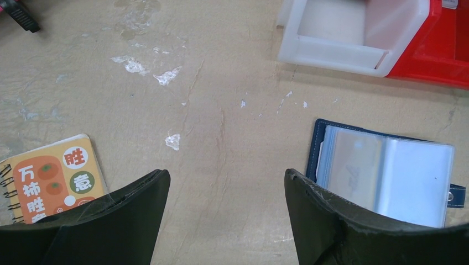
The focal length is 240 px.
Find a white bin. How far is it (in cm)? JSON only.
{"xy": [347, 35], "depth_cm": 28.0}
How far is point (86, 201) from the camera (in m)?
0.228
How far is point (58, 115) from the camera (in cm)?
24.1
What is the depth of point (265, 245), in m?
0.253
